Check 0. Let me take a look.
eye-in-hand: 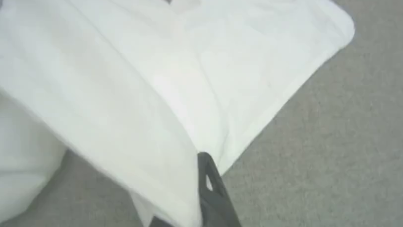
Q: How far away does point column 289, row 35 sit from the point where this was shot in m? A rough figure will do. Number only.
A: 0.20
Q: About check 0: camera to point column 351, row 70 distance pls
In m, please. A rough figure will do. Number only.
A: 0.20
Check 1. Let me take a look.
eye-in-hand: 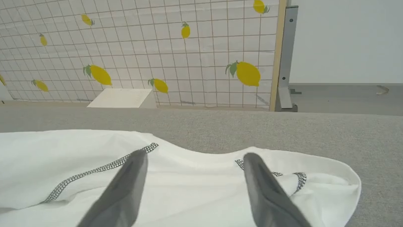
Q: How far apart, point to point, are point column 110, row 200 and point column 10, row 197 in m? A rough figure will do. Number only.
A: 0.21
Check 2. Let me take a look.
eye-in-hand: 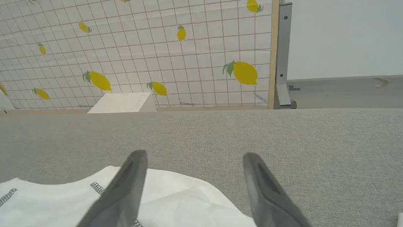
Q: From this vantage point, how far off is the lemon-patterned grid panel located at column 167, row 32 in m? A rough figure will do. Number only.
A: 0.84
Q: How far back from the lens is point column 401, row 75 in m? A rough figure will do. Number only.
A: 0.97
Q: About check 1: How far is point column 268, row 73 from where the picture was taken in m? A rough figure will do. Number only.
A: 0.85
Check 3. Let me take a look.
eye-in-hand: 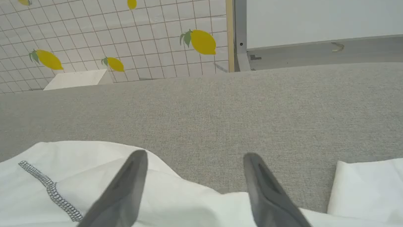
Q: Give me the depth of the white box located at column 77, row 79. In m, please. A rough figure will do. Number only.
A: 0.89
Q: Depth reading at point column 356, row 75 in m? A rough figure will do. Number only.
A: 0.34
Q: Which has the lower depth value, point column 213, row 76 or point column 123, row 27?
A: point column 213, row 76
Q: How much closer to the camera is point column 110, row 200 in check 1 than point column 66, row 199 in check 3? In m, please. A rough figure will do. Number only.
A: 0.13
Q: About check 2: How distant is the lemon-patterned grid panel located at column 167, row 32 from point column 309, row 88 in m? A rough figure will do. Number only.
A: 0.64
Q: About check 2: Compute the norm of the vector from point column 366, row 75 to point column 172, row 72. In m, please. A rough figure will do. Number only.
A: 0.75
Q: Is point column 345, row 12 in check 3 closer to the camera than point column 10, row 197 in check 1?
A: no
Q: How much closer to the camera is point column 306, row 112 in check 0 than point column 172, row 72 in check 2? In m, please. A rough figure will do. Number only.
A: 0.74
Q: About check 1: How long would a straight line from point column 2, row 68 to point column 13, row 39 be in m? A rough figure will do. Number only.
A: 0.20
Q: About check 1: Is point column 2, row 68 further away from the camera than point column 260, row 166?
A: yes
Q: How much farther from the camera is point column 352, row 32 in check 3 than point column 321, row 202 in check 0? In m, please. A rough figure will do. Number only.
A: 0.83
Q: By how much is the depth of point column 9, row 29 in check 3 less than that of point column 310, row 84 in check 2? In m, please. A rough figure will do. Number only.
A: 0.22
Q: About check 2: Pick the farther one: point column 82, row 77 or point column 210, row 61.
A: point column 82, row 77
